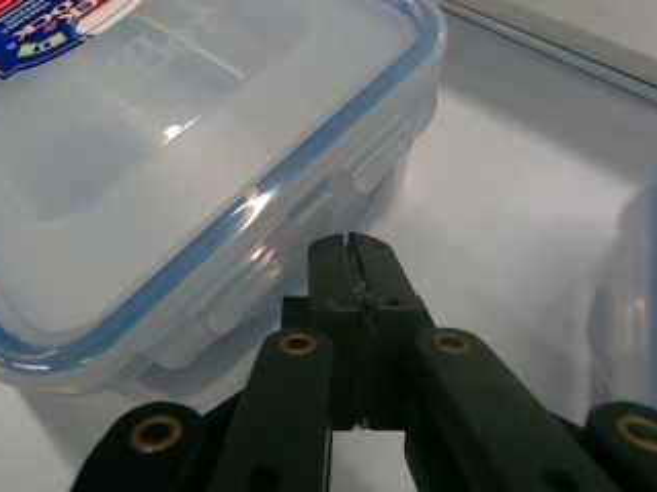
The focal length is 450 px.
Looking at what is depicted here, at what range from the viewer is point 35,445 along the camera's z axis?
0.423 feet

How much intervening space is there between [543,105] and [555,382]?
0.361 ft

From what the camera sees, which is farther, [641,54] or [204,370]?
[641,54]

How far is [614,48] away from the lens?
0.174 m

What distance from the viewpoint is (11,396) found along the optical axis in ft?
0.447

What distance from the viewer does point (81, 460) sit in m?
0.127

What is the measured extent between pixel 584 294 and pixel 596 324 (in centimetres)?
1.0

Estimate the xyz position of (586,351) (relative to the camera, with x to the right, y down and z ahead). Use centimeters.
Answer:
(7.6, 3.1, 13.5)

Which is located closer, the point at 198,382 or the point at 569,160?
the point at 198,382

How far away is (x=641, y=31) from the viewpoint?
0.176 m

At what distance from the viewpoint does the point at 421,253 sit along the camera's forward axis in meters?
0.153

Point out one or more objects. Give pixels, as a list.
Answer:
- box [128,154]

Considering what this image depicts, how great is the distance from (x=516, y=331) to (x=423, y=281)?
0.102ft

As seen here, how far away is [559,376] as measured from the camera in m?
0.132

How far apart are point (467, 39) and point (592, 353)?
0.143 metres

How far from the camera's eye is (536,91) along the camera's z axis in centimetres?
18.5

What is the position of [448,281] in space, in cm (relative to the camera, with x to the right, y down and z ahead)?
(3.9, 1.2, 14.8)
